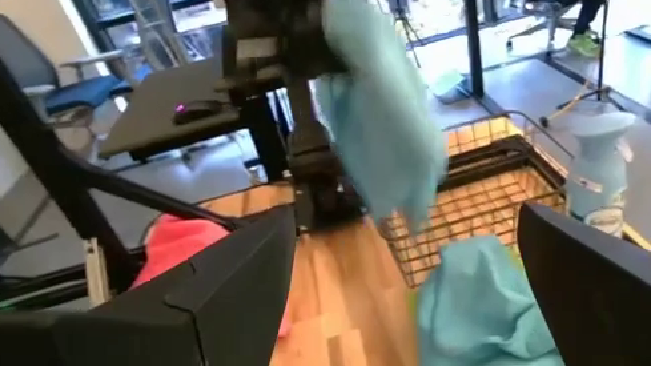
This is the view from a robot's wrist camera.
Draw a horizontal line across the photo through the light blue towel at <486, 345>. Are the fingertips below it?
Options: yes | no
no
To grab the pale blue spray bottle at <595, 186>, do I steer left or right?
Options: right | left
right
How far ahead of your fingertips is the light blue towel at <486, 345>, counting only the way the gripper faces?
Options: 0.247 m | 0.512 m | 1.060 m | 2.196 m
0.247 m
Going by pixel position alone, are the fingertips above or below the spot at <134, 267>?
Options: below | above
above
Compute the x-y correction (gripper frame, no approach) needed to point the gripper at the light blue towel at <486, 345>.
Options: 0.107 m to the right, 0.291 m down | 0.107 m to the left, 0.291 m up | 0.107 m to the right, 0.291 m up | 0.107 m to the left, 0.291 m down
0.107 m to the right, 0.291 m down
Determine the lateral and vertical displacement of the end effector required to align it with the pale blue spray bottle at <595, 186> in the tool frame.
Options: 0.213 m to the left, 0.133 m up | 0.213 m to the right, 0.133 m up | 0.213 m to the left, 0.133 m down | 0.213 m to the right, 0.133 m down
0.213 m to the right, 0.133 m down
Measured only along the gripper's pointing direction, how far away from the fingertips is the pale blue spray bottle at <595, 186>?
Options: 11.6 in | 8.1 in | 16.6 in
11.6 in
